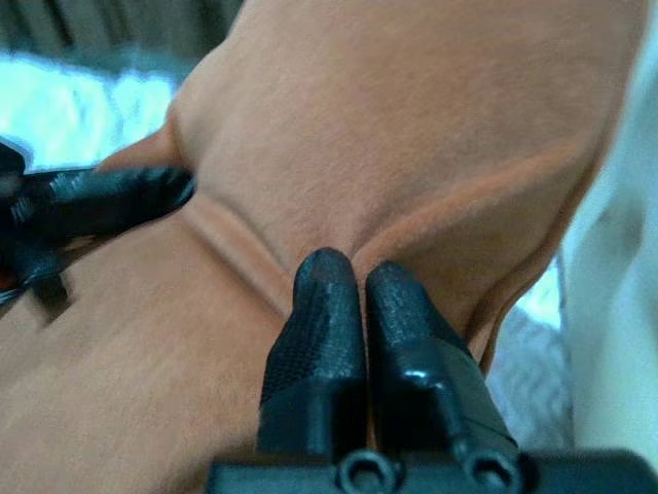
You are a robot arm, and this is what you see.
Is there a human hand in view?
No, none visible.
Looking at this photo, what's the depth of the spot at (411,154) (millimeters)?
101
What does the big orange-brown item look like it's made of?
It looks like a soft, slightly fuzzy fabric.
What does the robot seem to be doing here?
It seems to be handling or gripping a piece of cloth.
